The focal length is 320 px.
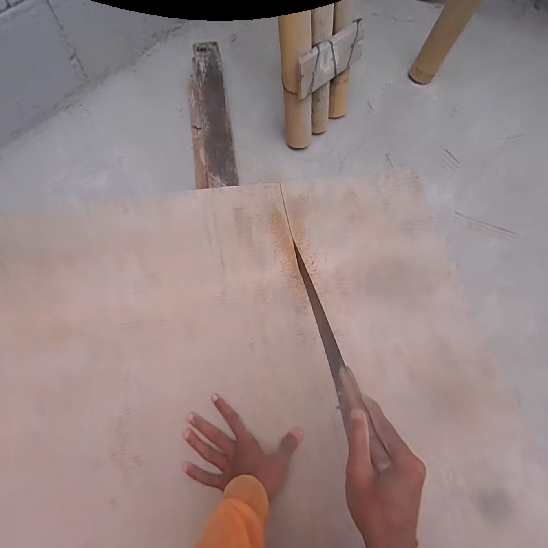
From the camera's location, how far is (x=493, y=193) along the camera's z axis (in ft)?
2.552

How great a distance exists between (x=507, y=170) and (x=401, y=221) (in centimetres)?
41.3

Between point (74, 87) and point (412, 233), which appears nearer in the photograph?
point (412, 233)

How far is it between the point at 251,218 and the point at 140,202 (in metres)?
0.224

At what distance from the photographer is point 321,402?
1.676 feet

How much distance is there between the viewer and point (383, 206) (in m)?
0.654

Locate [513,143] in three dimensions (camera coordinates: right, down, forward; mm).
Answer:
(639, -347, 858)

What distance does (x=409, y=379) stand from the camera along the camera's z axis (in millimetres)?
532

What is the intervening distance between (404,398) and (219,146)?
2.031 feet

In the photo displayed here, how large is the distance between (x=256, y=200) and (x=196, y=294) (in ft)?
0.728

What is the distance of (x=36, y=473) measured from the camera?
47.2 cm

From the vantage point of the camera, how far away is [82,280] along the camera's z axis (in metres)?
0.575

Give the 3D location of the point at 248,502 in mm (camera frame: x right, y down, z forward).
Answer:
(-29, 258, 363)

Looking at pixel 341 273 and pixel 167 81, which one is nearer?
pixel 341 273

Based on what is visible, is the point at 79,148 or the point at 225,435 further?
the point at 79,148

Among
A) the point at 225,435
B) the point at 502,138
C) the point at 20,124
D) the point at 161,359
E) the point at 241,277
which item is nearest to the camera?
the point at 225,435

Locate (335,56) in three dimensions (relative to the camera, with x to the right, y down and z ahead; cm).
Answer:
(12.7, -45.0, 66.6)

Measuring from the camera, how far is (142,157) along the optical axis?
77.9 cm

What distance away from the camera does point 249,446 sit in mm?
456

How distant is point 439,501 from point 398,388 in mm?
157

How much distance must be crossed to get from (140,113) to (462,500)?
1026 mm

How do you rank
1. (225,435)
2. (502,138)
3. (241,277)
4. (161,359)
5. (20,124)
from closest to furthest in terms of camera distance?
1. (225,435)
2. (161,359)
3. (241,277)
4. (20,124)
5. (502,138)

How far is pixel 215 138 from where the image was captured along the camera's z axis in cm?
72.7
